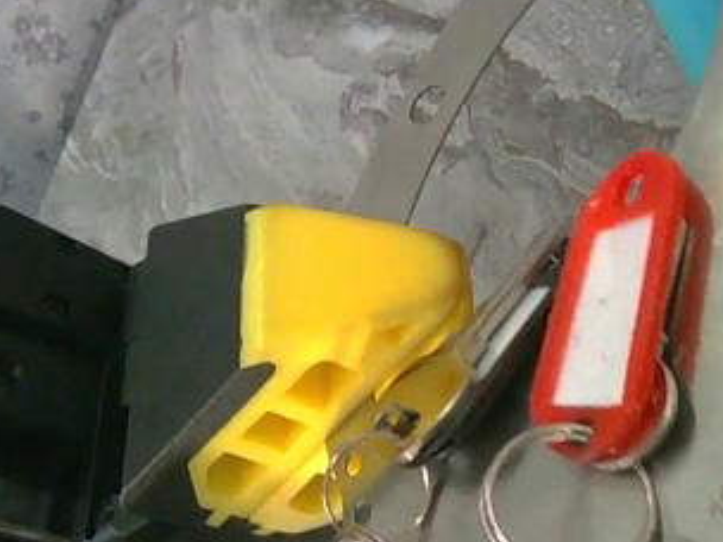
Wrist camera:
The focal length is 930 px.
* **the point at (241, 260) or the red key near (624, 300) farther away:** the point at (241, 260)
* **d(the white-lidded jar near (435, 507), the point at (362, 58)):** white-lidded jar not visible
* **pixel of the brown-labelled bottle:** no brown-labelled bottle in this image
